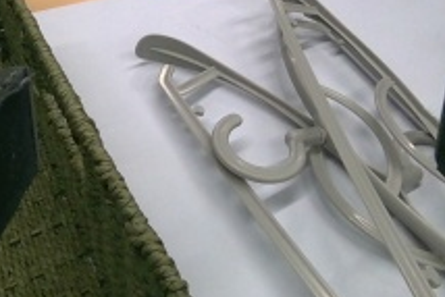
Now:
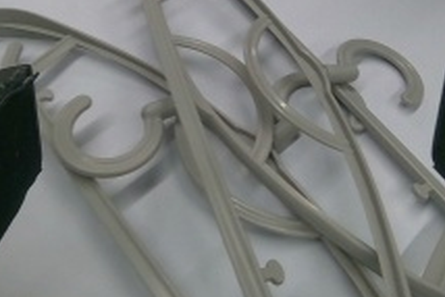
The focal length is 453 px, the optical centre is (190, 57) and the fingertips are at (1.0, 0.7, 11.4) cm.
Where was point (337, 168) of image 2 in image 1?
out of view
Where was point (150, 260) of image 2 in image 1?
[301, 257]
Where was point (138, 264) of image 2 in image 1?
[291, 258]
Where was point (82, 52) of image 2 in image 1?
[220, 84]
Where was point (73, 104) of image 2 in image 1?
[228, 120]
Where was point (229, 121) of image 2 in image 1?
[360, 159]
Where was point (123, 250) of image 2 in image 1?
[278, 243]
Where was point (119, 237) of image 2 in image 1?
[272, 234]
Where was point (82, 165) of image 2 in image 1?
[240, 167]
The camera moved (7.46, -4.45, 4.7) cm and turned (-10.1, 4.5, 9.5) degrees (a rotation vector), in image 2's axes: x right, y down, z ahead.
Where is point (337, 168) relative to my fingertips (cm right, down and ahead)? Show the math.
In image 1: out of view, so can't triangulate
Depth by eye: about 27.3 cm
Right of the camera = (x - centre x) * depth / focal length = (337 - 190) * 27.3 / 453 = 8.9 cm
Down from the camera = (y - centre y) * depth / focal length = (168 - 57) * 27.3 / 453 = 6.7 cm
From the fingertips = (right, down, depth) - fingertips = (8.9, 6.7, 27.3) - (1.0, 0.7, 11.4) = (7.9, 6.0, 15.9) cm
Between the fingers? no
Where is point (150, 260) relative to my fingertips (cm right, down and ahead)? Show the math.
In image 1: (301, 257)
Lens distortion: small
Corrected for the turn = (301, 257) rotated by (10.1, -4.5, -9.5) degrees = (282, 149)
Parallax in x = 282 - 150 = 132 px
Pixels from centre = 282 - 190 = 92 px
Depth = (focal length * move right - pixels from centre * move ahead) / parallax = (453 * 7.46 - 92 * 4.7) / 132 = (3379.38 - 432.4) / 132 = 2946.98 / 132 = 22.3 cm
Right of the camera = (x - centre x) * depth / focal length = (150 - 190) * 22.3 / 453 = -2.0 cm
Down from the camera = (y - centre y) * depth / focal length = (260 - 57) * 22.3 / 453 = 10.0 cm
From the fingertips = (right, down, depth) - fingertips = (-2.0, 10.0, 22.3) - (1.0, 0.7, 11.4) = (-3.0, 9.3, 10.9) cm
Between the fingers? no
